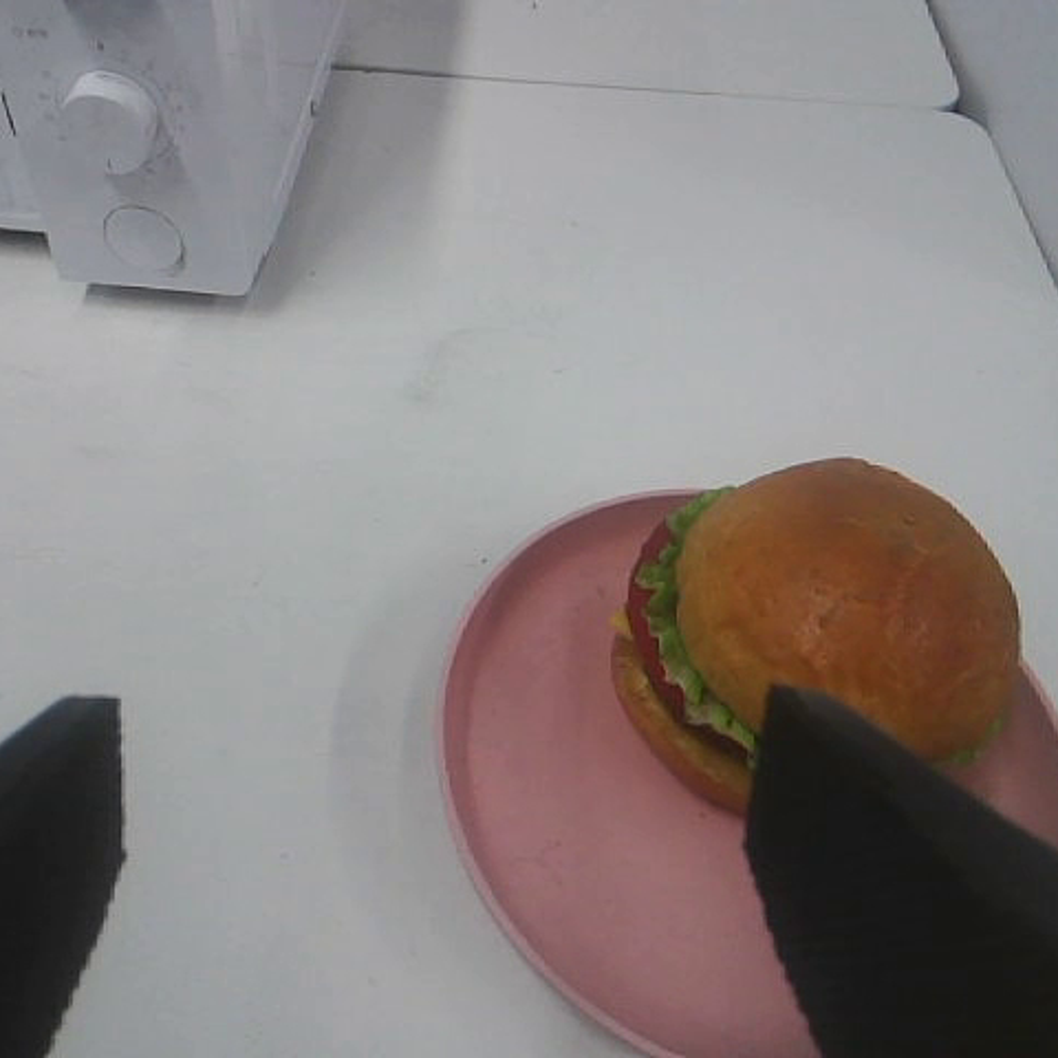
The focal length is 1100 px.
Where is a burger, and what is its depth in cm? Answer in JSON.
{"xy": [847, 583], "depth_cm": 30.5}
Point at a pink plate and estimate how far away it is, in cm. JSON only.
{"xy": [549, 818], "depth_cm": 36.6}
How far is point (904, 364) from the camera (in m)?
0.529
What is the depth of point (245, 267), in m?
0.509
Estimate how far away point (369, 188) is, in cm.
61.4
